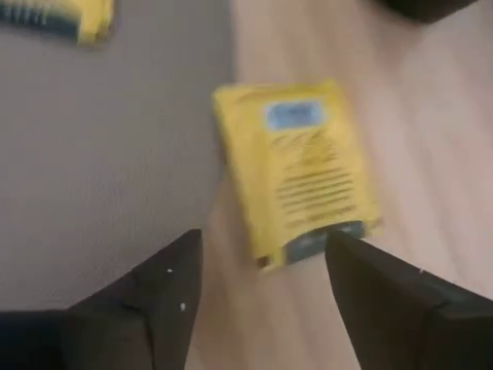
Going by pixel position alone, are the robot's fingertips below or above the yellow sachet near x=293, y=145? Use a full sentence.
The robot's fingertips appear below the yellow sachet near x=293, y=145 in the shot.
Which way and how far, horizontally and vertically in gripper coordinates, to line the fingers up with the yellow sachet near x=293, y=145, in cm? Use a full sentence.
Aligning the claw with the yellow sachet near x=293, y=145 in the gripper's frame takes 1 cm to the right and 2 cm up.
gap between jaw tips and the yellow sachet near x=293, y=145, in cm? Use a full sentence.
The straight-line distance between the gripper tips and the yellow sachet near x=293, y=145 is 5 cm.
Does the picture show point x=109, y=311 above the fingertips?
No.
